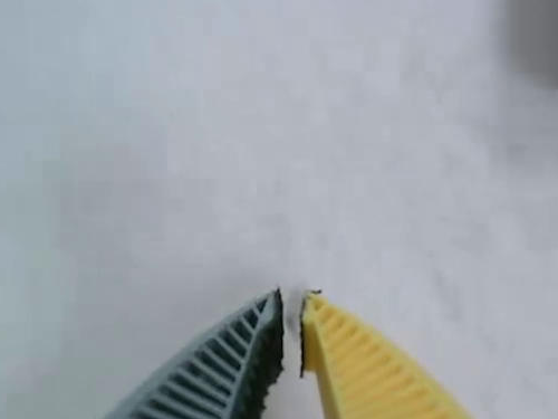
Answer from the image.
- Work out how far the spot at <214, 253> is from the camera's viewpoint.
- 0.179 meters
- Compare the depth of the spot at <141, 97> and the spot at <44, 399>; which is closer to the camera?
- The spot at <44, 399>
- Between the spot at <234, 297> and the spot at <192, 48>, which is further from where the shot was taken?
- The spot at <192, 48>
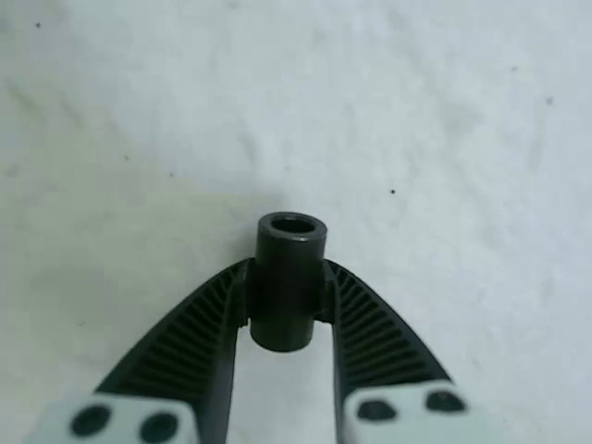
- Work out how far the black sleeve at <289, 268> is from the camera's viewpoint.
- 0.113 meters
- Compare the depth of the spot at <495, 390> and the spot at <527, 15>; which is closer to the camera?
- The spot at <527, 15>
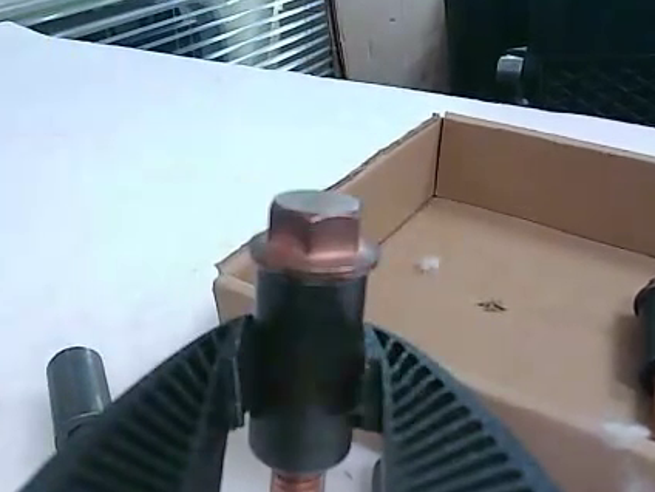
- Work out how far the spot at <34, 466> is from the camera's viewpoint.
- 0.218 meters
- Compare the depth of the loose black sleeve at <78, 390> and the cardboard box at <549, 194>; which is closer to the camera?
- The loose black sleeve
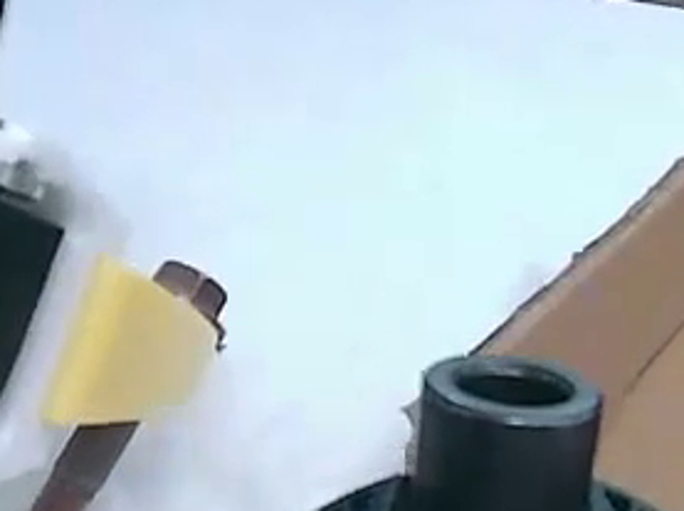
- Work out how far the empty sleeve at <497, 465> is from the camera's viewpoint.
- 0.109 meters
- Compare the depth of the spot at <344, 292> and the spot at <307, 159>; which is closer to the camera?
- The spot at <344, 292>
